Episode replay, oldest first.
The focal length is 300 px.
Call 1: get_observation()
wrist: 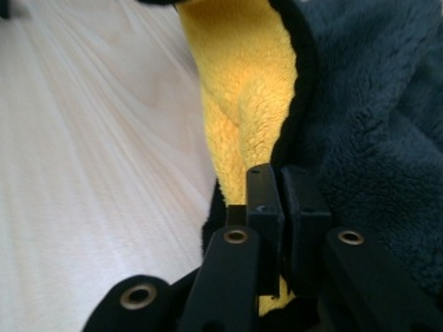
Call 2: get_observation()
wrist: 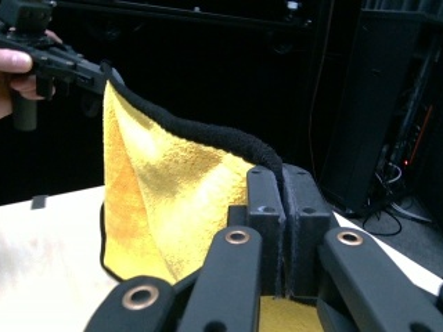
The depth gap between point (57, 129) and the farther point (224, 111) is 345 millimeters.
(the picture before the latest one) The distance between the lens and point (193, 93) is 183 millimeters.
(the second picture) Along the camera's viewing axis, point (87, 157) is 1172 millimeters out.
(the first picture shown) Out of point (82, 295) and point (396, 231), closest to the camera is point (396, 231).
